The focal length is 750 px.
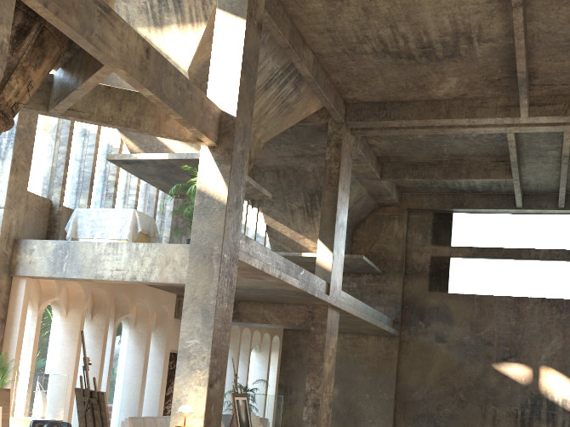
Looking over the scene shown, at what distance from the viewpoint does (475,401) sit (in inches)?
1042

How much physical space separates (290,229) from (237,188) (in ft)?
45.0

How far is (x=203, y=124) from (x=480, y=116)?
9.25 m

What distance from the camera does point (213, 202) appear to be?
12.8 meters

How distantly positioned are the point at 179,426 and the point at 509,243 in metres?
47.2

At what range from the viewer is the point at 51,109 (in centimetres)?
1199

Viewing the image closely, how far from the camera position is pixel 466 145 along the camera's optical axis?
22915mm

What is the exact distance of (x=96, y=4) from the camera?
9.58 metres

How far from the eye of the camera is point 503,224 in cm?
5610

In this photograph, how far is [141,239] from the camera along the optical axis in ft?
48.4

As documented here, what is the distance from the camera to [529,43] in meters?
16.2

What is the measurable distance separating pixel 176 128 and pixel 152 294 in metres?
7.17

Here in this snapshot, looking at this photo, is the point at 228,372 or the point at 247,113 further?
the point at 228,372

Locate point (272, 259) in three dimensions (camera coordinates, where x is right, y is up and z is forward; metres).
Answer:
(-0.26, -0.95, 15.54)

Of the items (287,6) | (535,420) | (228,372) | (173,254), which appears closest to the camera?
(173,254)

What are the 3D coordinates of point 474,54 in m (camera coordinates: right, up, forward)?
(4.21, 3.51, 16.98)

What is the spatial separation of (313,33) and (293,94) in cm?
246

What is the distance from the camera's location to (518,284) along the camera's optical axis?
54370mm

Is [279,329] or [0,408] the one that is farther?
[279,329]

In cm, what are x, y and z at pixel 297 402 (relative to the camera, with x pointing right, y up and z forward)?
(47, -726, 2822)

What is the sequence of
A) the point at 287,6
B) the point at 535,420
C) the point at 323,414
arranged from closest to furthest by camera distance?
1. the point at 287,6
2. the point at 323,414
3. the point at 535,420

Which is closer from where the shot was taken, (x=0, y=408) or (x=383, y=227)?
(x=0, y=408)

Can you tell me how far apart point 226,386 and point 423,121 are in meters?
10.6
